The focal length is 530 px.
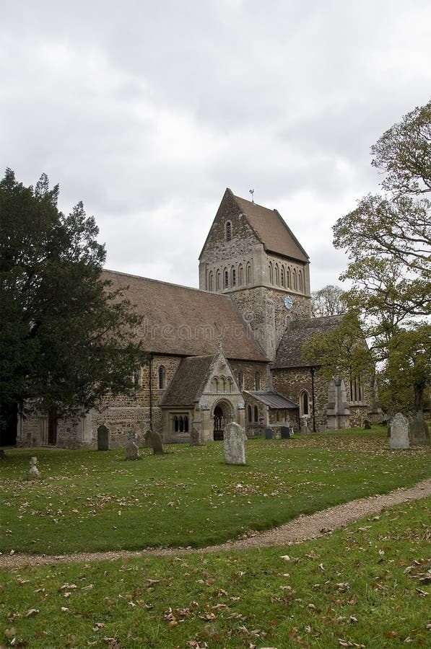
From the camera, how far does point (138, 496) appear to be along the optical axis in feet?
38.7

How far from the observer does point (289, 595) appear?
617 centimetres

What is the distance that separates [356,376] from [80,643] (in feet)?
66.1

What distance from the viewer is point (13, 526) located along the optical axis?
31.7 feet

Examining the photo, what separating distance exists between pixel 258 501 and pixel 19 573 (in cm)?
555

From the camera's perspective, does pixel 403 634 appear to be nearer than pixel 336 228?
Yes

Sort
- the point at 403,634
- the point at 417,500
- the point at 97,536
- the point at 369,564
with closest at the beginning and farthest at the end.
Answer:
the point at 403,634 → the point at 369,564 → the point at 97,536 → the point at 417,500

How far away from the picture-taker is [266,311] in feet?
127

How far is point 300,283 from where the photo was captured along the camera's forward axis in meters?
43.2

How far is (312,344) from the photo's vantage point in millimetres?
25141

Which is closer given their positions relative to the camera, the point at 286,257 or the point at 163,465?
the point at 163,465

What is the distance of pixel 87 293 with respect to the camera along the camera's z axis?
20453mm

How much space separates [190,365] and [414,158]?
16.3 metres

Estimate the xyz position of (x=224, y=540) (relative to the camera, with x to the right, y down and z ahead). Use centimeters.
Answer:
(15, 370, 905)

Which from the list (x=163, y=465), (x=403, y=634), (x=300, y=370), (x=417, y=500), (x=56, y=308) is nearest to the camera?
(x=403, y=634)

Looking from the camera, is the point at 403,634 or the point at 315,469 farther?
the point at 315,469

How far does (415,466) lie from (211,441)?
13.0 m

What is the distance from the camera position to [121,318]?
22547 mm

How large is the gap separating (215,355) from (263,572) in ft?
76.2

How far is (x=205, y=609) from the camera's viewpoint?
5.99 meters

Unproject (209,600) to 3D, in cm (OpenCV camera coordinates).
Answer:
(-8, 326, 624)

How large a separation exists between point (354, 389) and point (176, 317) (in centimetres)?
1354

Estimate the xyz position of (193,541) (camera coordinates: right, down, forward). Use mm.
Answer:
(-376, 3658, 8891)
